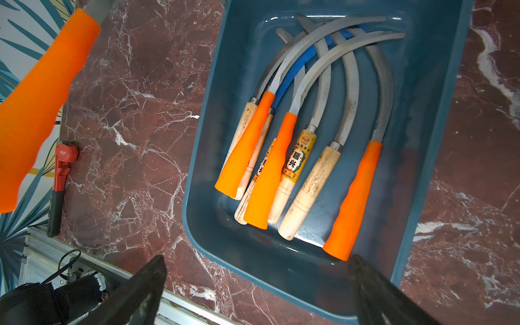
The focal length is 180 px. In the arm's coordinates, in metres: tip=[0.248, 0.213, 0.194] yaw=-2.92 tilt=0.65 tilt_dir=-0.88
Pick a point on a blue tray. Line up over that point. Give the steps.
Blue tray: pixel (291, 267)
Where the gripper would land: (294, 213)
Error right in the image ≈ -0.003 m
Error up in the image ≈ -0.063 m
Image right, in the arm's axes = (cos(yaw), sin(yaw)) = (cos(-2.92), sin(-2.92)) = (-0.976, -0.220)
Image up, in the arm's axes = (-sin(yaw), cos(yaw)) = (0.220, -0.976)
Move = error right × image right + error up × image up = -0.003 × (-0.976, -0.220) + (-0.063) × (0.220, -0.976) = (-0.011, 0.062) m
Goal = tip + move = (0.248, 0.213) + (-0.011, 0.062) = (0.237, 0.275) m
Length of the move = √((-0.011)² + 0.062²) = 0.063 m
Lined up already (within 0.02 m)? 0.063 ≥ 0.02, so no
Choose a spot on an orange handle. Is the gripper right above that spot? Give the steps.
Orange handle: pixel (338, 246)
Where the gripper would land: (294, 213)
Error right in the image ≈ 0.054 m
Error up in the image ≈ -0.035 m
Image right, in the arm's axes = (cos(yaw), sin(yaw)) = (cos(-2.92), sin(-2.92)) = (-0.976, -0.220)
Image up, in the arm's axes = (-sin(yaw), cos(yaw)) = (0.220, -0.976)
Move = error right × image right + error up × image up = 0.054 × (-0.976, -0.220) + (-0.035) × (0.220, -0.976) = (-0.060, 0.022) m
Goal = tip + move = (0.248, 0.213) + (-0.060, 0.022) = (0.188, 0.235) m
Length of the move = √((-0.060)² + 0.022²) = 0.064 m
Lined up (within 0.02 m)? 0.064 ≥ 0.02, so no
